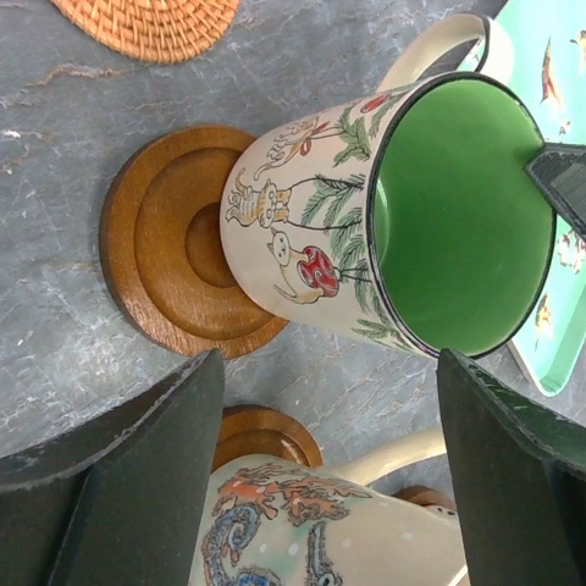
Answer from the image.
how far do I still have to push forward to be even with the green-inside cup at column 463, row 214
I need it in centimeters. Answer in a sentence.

The approach-axis offset between the TCP and the green-inside cup at column 463, row 214 is 9.5 centimeters.

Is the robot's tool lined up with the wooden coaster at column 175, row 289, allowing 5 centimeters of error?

No.

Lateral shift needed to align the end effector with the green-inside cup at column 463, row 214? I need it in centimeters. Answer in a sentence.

The left/right gap between the gripper fingers and the green-inside cup at column 463, row 214 measures 5.8 centimeters right.

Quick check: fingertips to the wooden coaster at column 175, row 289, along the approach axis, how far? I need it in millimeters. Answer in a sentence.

Measured along the approach axis, the fingertips are short of the wooden coaster at column 175, row 289 by 71 millimeters.

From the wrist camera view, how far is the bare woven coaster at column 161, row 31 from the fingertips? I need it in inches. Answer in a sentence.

The Euclidean distance from the gripper fingertips to the bare woven coaster at column 161, row 31 is 6.6 inches.

